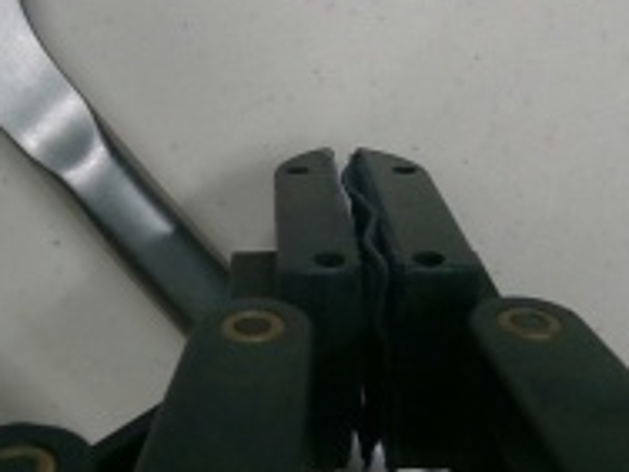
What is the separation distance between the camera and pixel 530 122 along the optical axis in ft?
0.385

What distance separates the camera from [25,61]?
4.00 inches

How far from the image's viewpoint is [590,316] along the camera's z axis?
120 millimetres

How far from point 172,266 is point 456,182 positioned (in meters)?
0.046

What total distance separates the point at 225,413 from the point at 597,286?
0.260 feet

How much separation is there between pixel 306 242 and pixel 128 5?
0.048 meters

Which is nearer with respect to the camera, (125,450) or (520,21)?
(125,450)

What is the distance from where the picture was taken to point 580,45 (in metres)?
0.119

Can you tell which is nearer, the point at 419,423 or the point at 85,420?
the point at 419,423

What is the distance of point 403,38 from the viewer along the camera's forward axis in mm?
113

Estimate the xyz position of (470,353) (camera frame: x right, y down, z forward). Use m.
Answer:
(0.016, 0.012, 0.076)

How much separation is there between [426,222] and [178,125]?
4.1 cm

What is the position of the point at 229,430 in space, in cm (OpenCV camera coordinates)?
(-0.7, 1.6, 6.0)

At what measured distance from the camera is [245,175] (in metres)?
0.108

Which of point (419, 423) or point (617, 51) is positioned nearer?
point (419, 423)

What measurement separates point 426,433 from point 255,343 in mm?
25

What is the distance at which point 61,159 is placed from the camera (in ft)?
0.337

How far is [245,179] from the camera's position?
108 mm

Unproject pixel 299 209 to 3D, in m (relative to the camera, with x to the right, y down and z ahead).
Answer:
(-0.002, -0.003, 0.089)

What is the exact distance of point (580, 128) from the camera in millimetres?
119

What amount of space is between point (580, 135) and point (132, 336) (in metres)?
0.078
